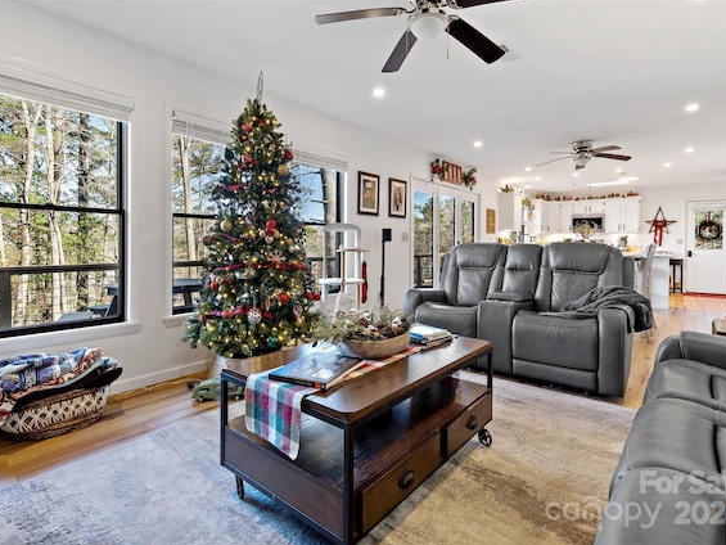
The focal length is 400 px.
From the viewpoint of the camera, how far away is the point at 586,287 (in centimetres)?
349

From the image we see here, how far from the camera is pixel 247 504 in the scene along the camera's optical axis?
1661mm

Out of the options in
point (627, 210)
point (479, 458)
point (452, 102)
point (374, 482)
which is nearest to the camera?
point (374, 482)

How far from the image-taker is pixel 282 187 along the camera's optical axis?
312cm

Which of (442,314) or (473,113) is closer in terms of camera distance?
(442,314)

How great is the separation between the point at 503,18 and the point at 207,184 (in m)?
2.67

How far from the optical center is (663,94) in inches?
154

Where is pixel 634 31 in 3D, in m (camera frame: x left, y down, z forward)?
(-1.91, -1.70, 2.81)

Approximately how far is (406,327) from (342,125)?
353 cm

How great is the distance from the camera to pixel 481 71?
3.45 metres

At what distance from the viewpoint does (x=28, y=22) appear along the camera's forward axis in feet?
8.27

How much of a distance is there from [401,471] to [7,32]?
3357 millimetres

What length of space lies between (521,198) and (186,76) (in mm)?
8026

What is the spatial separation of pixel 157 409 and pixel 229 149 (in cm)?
195

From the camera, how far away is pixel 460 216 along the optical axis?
293 inches

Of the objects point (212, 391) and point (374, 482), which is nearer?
point (374, 482)

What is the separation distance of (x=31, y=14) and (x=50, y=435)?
261cm

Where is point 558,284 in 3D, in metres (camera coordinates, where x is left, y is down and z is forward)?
(-1.78, 0.11, 3.64)

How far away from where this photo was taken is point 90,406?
7.96 feet

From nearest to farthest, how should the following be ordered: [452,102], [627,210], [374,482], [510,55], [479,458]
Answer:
[374,482] < [479,458] < [510,55] < [452,102] < [627,210]

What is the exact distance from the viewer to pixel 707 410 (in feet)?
4.60

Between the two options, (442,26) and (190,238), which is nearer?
(442,26)

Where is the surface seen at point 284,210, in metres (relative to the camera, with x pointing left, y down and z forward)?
(0.62, -0.49, 3.13)
